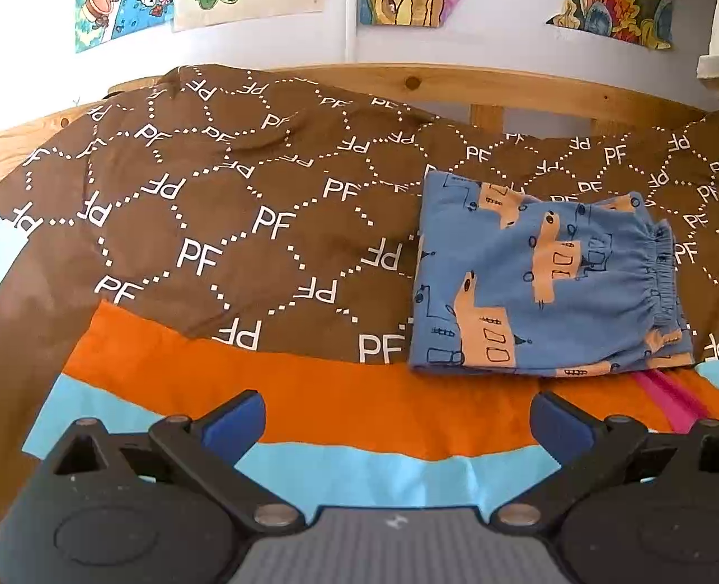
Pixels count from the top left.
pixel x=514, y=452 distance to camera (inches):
8.5
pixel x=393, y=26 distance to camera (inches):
20.9
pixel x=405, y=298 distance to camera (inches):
12.7
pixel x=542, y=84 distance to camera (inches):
19.3
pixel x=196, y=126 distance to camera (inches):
14.7
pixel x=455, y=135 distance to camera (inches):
19.4
